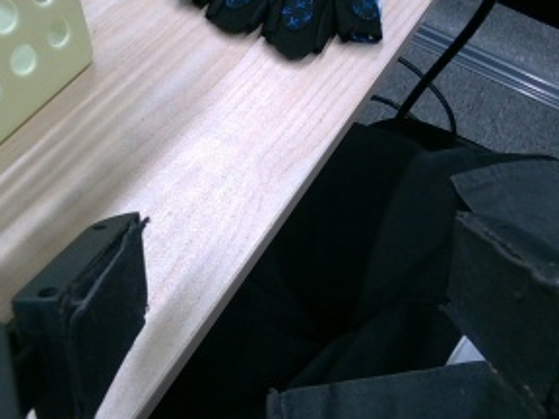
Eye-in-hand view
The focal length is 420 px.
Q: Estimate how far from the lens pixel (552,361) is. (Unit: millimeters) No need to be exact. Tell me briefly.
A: It's roughly 68 mm from the lens.
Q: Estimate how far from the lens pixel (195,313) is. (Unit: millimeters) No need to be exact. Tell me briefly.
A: It's roughly 119 mm from the lens.
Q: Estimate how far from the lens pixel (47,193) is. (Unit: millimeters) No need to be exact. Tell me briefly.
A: It's roughly 130 mm from the lens.
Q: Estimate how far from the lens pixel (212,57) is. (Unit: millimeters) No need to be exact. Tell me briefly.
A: It's roughly 165 mm from the lens.
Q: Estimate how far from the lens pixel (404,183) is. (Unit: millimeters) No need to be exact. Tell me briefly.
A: It's roughly 266 mm from the lens.
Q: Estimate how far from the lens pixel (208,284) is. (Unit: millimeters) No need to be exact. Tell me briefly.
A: It's roughly 123 mm from the lens.
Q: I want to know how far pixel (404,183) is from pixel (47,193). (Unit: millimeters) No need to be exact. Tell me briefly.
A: Roughly 204 mm in a straight line.
